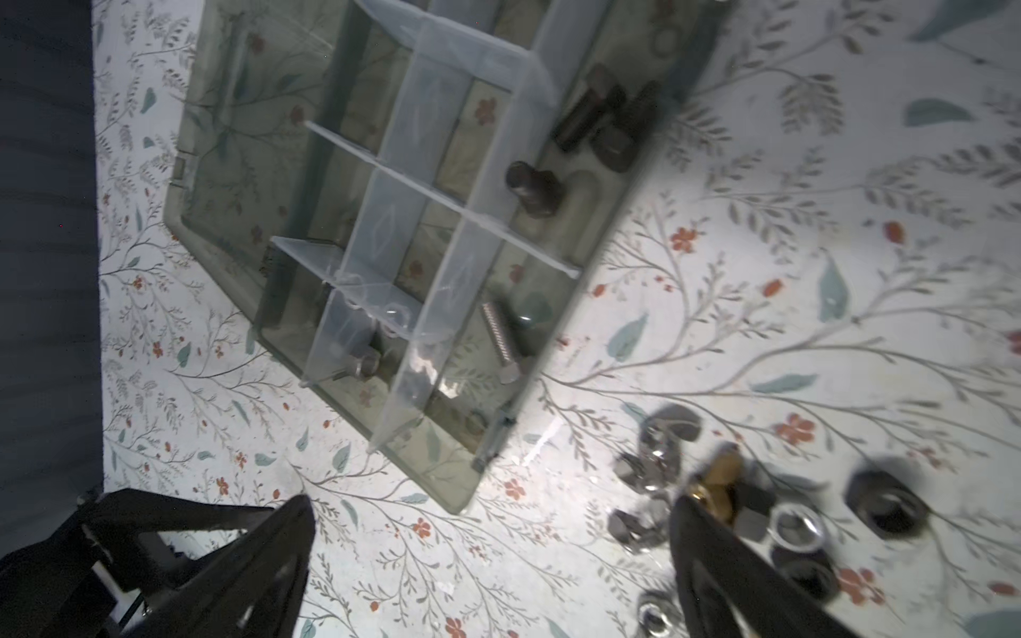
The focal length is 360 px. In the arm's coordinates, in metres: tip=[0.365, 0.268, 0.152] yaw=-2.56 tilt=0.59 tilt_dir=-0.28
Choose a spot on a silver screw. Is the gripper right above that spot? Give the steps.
Silver screw: at (494, 320)
Spot straight below the gripper: (580, 390)
Gap right in the picture ≈ -0.049 m
Gap up in the picture ≈ 0.042 m
Picture right, in the arm's axes = (cos(yaw), sin(yaw)) = (cos(-2.56), sin(-2.56)) = (-0.836, -0.549)
Picture up, in the arm's axes = (-sin(yaw), cos(yaw)) = (0.549, -0.836)
Move = gap right × picture right + gap up × picture up = -0.049 × (-0.836, -0.549) + 0.042 × (0.549, -0.836) = (0.064, -0.008) m
New position = tip + move = (0.365, 0.268) + (0.064, -0.008) = (0.429, 0.260) m
Length of the move = √(0.064² + (-0.008)²) = 0.064 m
Lined up (within 0.02 m)? 0.064 ≥ 0.02, so no
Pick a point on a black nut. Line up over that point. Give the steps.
Black nut: at (880, 499)
Spot straight below the gripper: (580, 390)
Gap right in the picture ≈ 0.137 m
Gap up in the picture ≈ -0.032 m
Picture right, in the arm's axes = (cos(yaw), sin(yaw)) = (cos(-2.56), sin(-2.56)) = (-0.836, -0.549)
Picture up, in the arm's axes = (-sin(yaw), cos(yaw)) = (0.549, -0.836)
Move = gap right × picture right + gap up × picture up = 0.137 × (-0.836, -0.549) + (-0.032) × (0.549, -0.836) = (-0.132, -0.048) m
New position = tip + move = (0.365, 0.268) + (-0.132, -0.048) = (0.233, 0.220) m
Length of the move = √((-0.132)² + (-0.048)²) = 0.140 m
Lined up before moving (within 0.02 m)? 0.140 ≥ 0.02, so no
